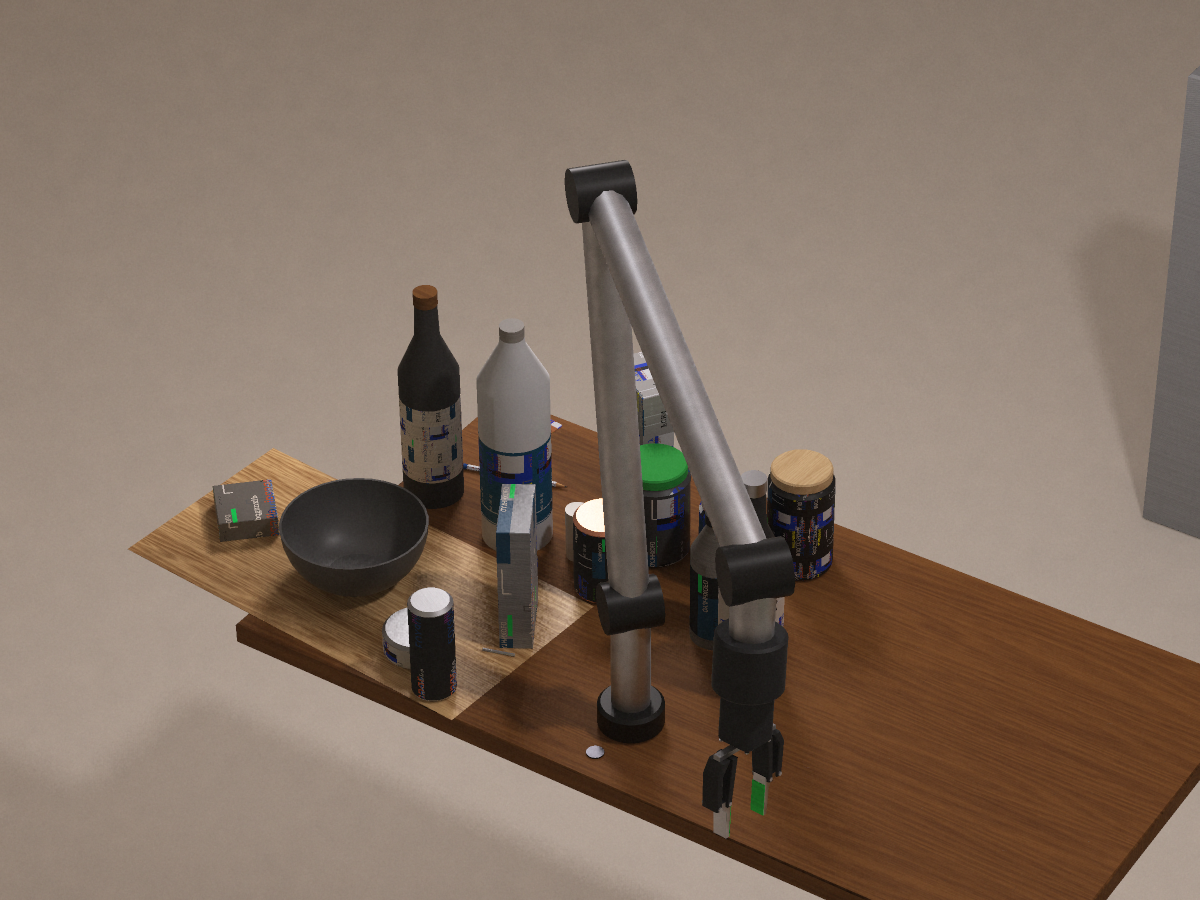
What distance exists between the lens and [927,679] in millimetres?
4181

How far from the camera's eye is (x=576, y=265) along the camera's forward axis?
21.202 ft

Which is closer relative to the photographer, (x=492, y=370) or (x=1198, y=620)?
(x=492, y=370)

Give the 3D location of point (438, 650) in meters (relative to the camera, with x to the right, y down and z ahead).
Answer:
(-0.186, 0.231, 4.107)

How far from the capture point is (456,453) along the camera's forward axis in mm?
4423

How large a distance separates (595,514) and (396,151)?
2630mm

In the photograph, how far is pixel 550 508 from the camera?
437.4 centimetres

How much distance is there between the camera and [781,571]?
350.9 centimetres

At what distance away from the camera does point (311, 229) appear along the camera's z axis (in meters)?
6.566

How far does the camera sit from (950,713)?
13.557ft

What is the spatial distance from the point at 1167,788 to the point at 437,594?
2.814 feet

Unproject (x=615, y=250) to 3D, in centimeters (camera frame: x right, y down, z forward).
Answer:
(1.6, -20.9, 374.8)

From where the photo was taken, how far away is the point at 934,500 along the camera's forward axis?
589.1cm

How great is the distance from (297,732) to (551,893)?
0.529 m

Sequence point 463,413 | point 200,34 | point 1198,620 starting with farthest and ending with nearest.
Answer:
point 200,34
point 463,413
point 1198,620

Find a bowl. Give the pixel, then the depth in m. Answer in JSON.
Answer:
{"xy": [354, 535], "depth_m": 4.385}

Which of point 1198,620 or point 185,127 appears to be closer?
point 1198,620

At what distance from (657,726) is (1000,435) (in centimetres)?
206.3
